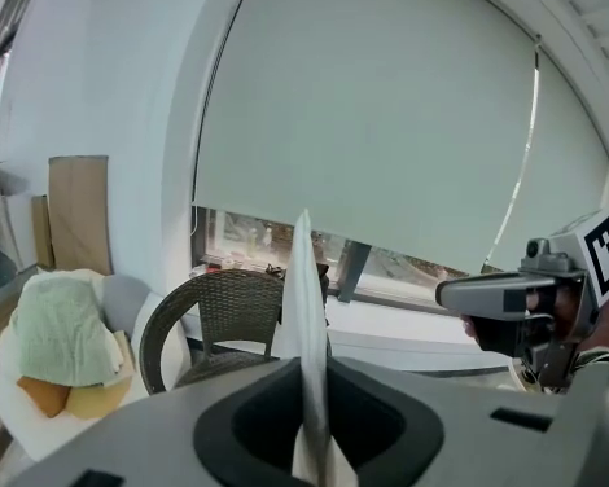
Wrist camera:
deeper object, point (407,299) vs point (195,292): point (407,299)
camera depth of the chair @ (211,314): 23.9 inches
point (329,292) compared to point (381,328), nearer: point (381,328)
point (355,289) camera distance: 46.8 inches
